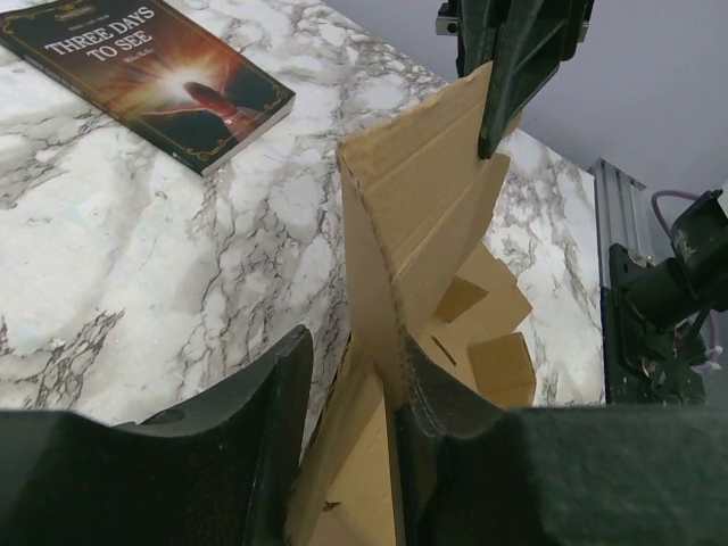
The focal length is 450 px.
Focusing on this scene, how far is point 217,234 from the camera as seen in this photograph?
1.091 feet

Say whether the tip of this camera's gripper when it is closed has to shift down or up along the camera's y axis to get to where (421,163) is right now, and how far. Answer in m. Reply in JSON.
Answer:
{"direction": "up", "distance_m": 0.054}

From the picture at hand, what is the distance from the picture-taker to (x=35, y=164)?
30.3 centimetres

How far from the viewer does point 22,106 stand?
325 mm

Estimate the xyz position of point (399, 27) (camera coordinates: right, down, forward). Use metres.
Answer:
(0.047, -0.371, 0.655)

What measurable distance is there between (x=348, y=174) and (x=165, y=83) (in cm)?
36.6

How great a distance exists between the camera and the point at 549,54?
0.221 meters

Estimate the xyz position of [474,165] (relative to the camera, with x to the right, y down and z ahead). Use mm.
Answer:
(49, -52, 204)

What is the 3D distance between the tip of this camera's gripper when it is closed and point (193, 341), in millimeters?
167

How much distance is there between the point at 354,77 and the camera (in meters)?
0.548

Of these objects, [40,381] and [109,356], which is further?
[109,356]

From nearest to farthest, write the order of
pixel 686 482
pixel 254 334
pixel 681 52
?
pixel 686 482 → pixel 254 334 → pixel 681 52

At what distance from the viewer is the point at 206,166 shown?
0.353m

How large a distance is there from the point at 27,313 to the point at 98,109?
0.616 feet

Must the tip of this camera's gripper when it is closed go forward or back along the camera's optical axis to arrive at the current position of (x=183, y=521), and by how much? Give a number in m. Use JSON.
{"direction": "back", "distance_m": 0.099}

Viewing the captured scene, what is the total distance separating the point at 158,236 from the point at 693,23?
67.8cm

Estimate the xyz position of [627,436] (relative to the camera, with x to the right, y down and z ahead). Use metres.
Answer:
(0.019, 0.012, 0.032)

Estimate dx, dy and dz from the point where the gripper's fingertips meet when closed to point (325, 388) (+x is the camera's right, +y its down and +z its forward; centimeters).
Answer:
(-2.1, 5.4, 14.9)

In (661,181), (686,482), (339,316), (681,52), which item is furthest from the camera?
(661,181)

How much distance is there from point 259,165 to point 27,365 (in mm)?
232

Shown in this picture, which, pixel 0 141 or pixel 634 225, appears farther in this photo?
pixel 634 225

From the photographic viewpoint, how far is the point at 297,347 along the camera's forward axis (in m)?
0.118

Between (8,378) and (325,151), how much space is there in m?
0.314

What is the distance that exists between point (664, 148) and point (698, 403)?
0.406 metres

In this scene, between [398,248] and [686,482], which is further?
[398,248]

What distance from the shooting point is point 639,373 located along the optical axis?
442 millimetres

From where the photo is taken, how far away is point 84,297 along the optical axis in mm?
267
